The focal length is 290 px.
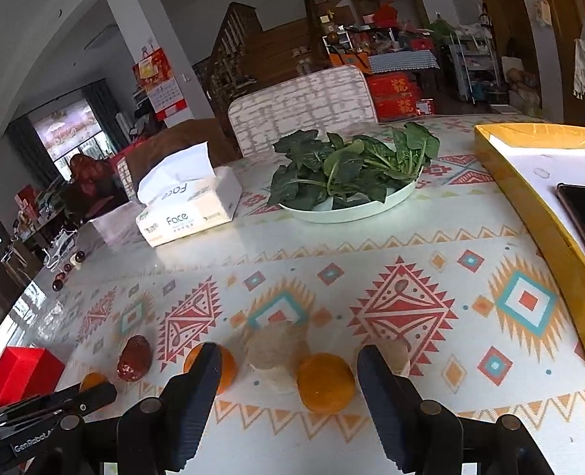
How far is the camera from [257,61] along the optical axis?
3327mm

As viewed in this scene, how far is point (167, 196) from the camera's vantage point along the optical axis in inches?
14.41

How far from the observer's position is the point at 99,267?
438 mm

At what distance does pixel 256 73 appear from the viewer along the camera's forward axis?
3.307m

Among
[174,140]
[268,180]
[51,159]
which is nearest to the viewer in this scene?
[268,180]

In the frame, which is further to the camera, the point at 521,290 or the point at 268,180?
the point at 268,180

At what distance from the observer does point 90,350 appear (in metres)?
0.253

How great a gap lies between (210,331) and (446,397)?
179 millimetres

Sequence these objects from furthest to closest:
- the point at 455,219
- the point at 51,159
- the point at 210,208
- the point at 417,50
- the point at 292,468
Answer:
the point at 51,159 > the point at 417,50 > the point at 210,208 > the point at 455,219 > the point at 292,468

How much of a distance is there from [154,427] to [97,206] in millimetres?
3673

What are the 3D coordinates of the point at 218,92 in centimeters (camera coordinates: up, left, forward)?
(173.7, 84.6, 303.6)

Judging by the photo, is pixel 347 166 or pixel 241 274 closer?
pixel 347 166

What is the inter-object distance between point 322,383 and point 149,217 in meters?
0.332

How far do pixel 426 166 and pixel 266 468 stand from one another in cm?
34.1

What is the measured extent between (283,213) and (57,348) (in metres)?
0.366

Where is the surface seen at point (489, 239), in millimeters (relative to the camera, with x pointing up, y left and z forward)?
(3, -158, 194)

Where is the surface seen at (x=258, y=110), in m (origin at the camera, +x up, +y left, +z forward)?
(0.364, 0.093, 0.766)

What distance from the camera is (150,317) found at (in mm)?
262

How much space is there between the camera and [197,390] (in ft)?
0.252

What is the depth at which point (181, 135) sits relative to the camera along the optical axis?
2.709 ft

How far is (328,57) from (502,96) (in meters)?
2.058

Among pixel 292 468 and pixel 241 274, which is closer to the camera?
pixel 292 468

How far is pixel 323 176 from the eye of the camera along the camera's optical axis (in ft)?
0.961
